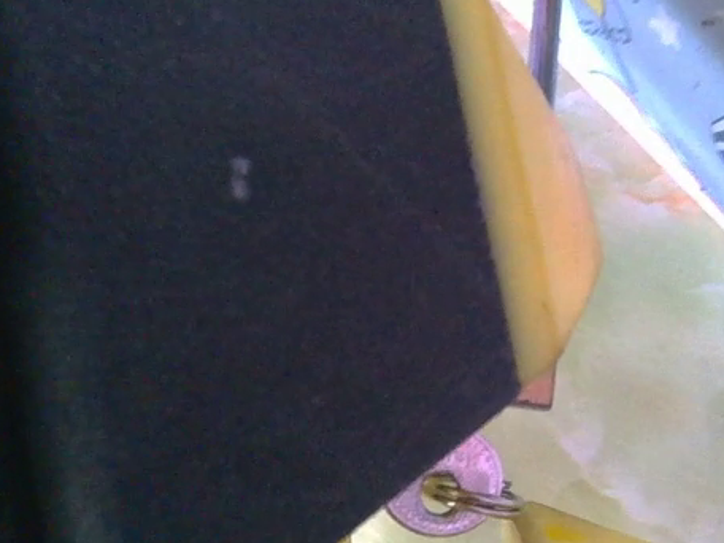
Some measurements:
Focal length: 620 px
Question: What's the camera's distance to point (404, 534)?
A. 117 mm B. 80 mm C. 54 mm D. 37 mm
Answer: A

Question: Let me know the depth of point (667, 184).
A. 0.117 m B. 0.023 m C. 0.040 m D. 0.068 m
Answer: A

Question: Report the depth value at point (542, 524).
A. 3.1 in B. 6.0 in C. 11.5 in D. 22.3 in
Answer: A

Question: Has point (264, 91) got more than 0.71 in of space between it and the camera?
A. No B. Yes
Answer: B

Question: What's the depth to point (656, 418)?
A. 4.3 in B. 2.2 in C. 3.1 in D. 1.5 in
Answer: A

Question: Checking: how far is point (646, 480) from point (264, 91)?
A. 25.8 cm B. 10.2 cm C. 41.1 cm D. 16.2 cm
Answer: B

